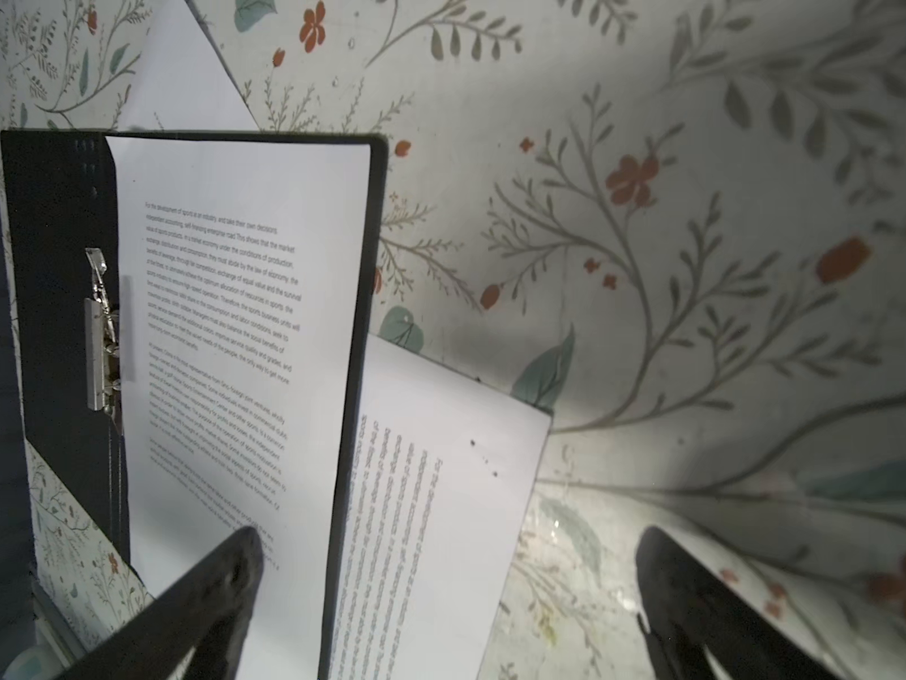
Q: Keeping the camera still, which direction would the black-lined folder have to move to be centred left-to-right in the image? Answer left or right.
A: right
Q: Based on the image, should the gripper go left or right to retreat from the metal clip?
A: right
